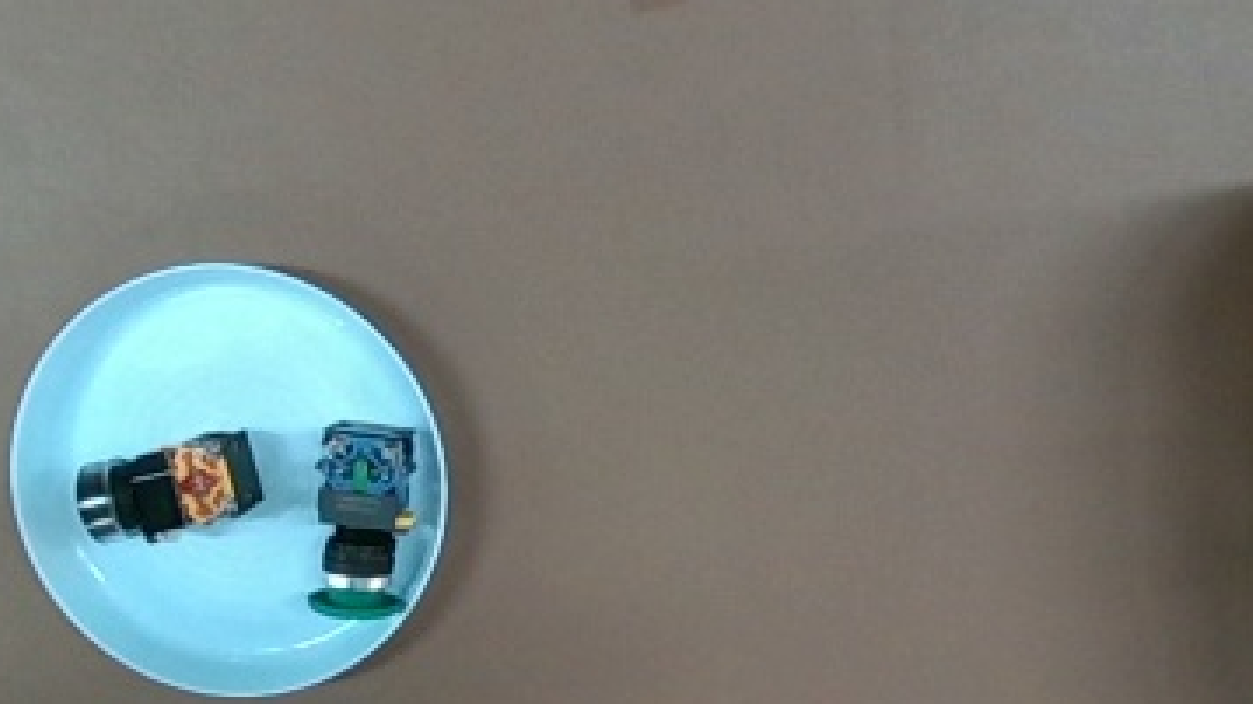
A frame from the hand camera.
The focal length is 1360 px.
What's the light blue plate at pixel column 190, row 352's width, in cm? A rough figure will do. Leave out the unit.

18

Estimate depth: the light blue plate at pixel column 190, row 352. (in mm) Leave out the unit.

569

